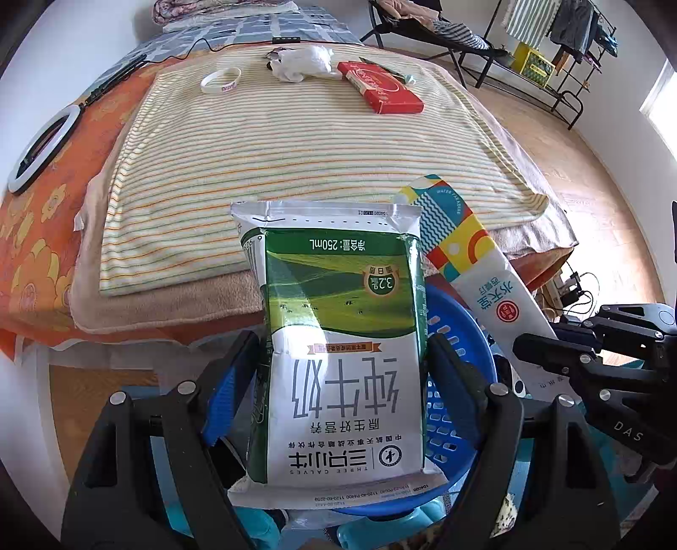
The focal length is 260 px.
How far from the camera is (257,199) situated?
8.37 inches

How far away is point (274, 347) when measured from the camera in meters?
0.086

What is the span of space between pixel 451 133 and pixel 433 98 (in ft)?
0.359

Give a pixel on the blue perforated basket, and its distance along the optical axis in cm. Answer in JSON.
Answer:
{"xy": [477, 347], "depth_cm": 24.8}

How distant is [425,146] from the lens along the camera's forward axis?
0.278 metres

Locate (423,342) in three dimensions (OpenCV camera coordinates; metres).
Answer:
(0.034, 0.031, 0.100)

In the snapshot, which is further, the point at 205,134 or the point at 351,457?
the point at 205,134

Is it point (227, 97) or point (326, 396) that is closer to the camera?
point (326, 396)

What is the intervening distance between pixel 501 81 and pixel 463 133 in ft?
7.278

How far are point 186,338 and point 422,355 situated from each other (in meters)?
0.291

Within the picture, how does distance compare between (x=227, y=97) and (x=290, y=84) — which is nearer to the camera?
(x=227, y=97)

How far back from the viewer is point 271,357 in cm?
8.5

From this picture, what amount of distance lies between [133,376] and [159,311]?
0.392 meters

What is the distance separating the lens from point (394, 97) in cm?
28.9

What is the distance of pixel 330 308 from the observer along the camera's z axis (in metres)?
0.099

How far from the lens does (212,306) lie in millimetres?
173

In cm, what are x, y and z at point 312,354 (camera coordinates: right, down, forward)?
(-1.0, 3.1, 9.0)

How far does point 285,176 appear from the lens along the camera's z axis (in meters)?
0.225
